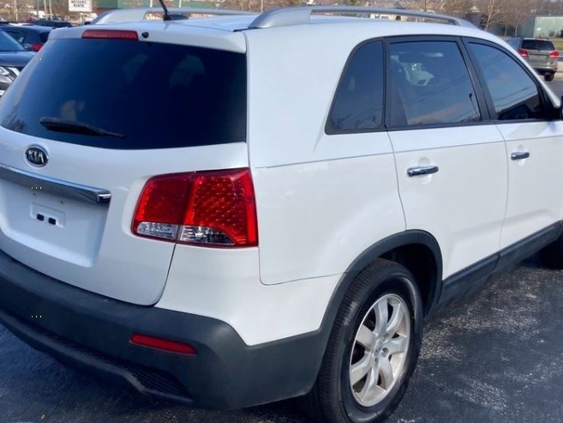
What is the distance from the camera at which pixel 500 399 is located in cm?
350

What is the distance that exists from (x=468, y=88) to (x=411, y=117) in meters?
0.72

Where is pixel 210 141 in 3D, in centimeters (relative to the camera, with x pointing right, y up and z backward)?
(-26, 26, -253)

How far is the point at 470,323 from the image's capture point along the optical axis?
4.45 meters

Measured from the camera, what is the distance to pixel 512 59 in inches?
177

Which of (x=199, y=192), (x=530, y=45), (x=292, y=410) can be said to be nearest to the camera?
(x=199, y=192)

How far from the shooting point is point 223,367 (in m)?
2.52

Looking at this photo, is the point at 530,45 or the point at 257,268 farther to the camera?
the point at 530,45

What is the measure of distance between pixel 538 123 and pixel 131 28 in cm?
273

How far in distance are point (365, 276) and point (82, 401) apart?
1.54 metres

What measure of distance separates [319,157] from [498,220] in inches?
67.5

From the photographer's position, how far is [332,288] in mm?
2777

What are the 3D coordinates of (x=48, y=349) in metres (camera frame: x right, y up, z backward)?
(-0.98, -0.58, -2.90)

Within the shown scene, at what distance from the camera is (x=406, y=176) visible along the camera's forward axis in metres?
3.13

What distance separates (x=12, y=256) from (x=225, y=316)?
124cm

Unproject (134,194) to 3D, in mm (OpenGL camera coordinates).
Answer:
(-546, 64, -2554)

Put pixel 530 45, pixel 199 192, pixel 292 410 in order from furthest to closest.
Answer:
pixel 530 45 > pixel 292 410 > pixel 199 192

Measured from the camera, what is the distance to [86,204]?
2727 millimetres

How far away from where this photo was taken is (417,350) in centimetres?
344

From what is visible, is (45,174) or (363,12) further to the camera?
(363,12)

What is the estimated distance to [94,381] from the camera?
140 inches

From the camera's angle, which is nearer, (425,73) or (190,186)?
(190,186)

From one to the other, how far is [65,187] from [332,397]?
4.64ft
